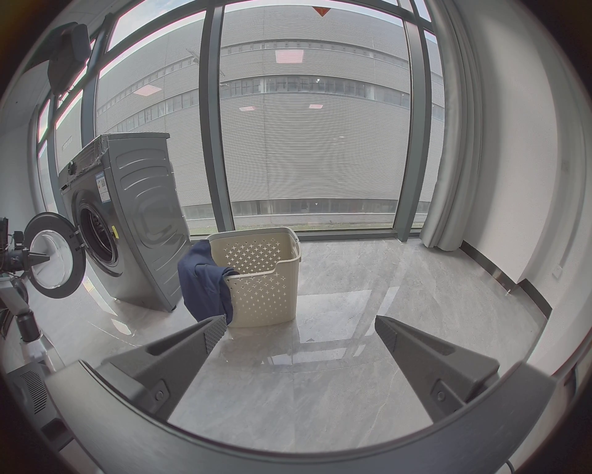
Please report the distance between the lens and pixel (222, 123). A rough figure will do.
Estimated at 90 centimeters.
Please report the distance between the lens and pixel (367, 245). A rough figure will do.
Estimated at 123 centimeters.
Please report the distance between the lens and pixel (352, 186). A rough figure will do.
Estimated at 119 centimeters.
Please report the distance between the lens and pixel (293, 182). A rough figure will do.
Estimated at 116 centimeters.
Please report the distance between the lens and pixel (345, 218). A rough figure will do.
Estimated at 132 centimeters.
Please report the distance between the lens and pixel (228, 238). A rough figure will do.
Estimated at 67 centimeters.
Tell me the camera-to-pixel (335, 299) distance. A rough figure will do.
Close to 77 centimeters.
